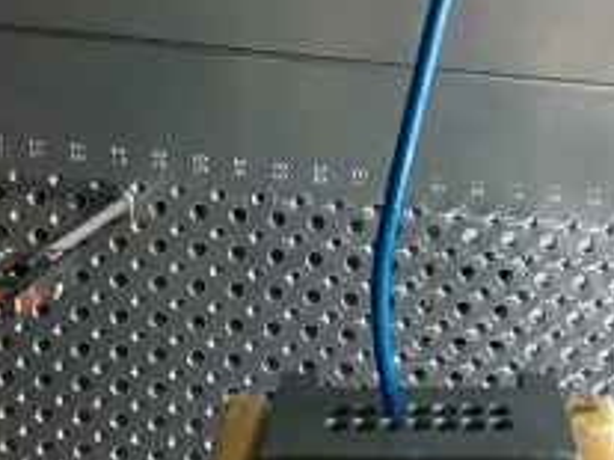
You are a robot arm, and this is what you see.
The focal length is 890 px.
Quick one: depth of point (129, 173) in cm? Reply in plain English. Approximately 46.3 centimeters.
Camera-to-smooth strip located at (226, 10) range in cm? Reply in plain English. Around 44.0 centimeters.
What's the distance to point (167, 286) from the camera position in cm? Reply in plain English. Its depth is about 47.5 centimeters.
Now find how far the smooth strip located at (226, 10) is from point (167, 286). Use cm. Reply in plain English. That's roughly 14.2 centimeters.
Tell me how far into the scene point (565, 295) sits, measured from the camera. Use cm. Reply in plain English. 45.6 centimeters, roughly.
